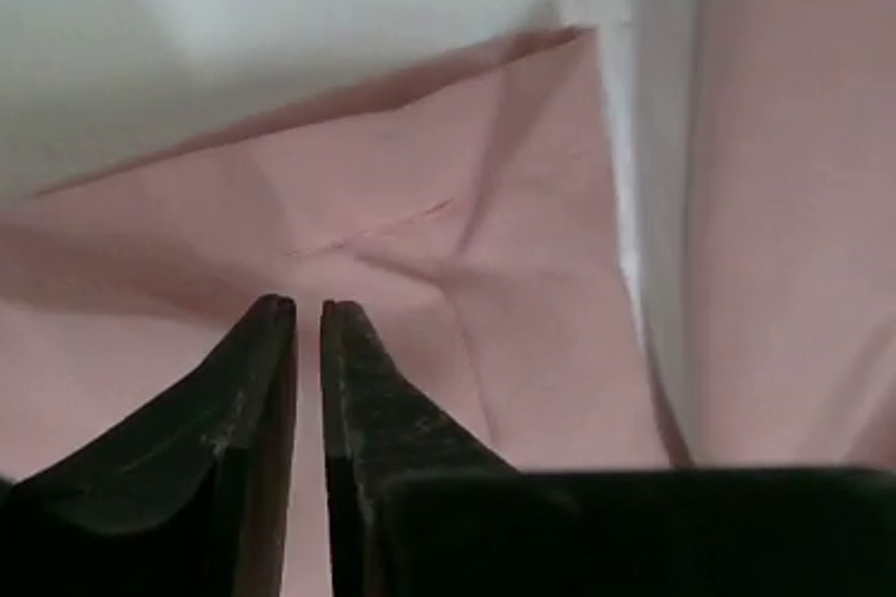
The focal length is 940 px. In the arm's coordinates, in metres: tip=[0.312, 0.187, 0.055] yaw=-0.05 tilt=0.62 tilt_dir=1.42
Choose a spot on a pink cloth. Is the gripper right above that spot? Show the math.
Pink cloth: at (894, 201)
Going straight down, the gripper lands at: (298, 242)
Error right in the picture ≈ 0.124 m
Error up in the picture ≈ 0.005 m
Picture right, in the arm's axes = (cos(yaw), sin(yaw)) = (cos(-0.05), sin(-0.05)) = (0.999, -0.050)
Picture up, in the arm's axes = (-sin(yaw), cos(yaw)) = (0.050, 0.999)
Move = error right × picture right + error up × picture up = 0.124 × (0.999, -0.050) + 0.005 × (0.050, 0.999) = (0.124, -0.001) m
New position = tip + move = (0.312, 0.187) + (0.124, -0.001) = (0.436, 0.186) m
Distance to move = √(0.124² + (-0.001)²) = 0.124 m
Lined up (within 0.02 m)? 0.124 ≥ 0.02, so no
